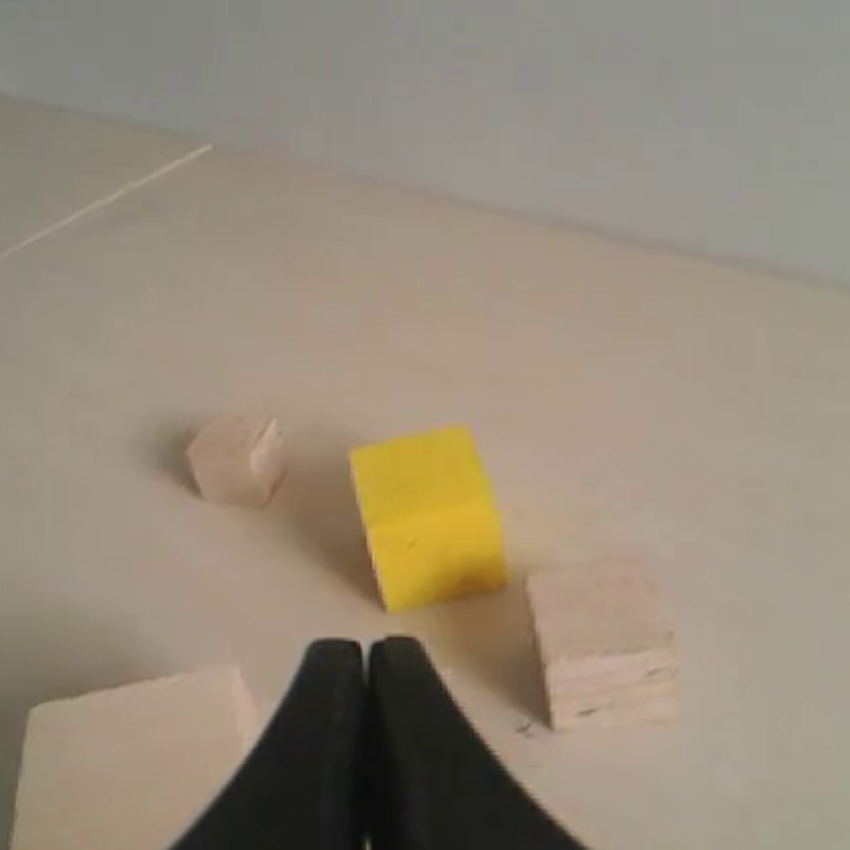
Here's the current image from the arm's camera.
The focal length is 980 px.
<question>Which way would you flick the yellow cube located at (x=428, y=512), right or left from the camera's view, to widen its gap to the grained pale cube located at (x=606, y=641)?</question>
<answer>left</answer>
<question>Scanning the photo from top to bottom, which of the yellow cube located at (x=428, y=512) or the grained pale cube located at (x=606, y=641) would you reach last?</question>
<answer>the grained pale cube</answer>
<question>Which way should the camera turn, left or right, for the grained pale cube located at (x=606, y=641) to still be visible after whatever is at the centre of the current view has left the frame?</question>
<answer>right</answer>
